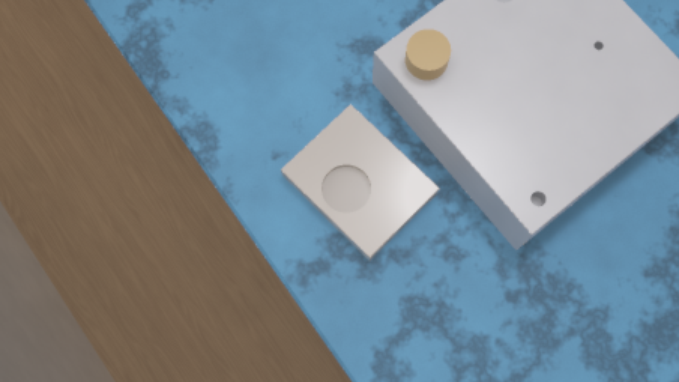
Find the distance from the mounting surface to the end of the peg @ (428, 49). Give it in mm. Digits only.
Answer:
15
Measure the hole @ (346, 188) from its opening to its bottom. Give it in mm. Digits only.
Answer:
5
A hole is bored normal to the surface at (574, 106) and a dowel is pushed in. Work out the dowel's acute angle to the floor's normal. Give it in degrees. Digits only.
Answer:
0
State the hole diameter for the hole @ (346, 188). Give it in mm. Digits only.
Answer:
31
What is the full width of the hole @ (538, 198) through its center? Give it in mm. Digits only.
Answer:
9
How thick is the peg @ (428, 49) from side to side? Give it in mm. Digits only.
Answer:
27
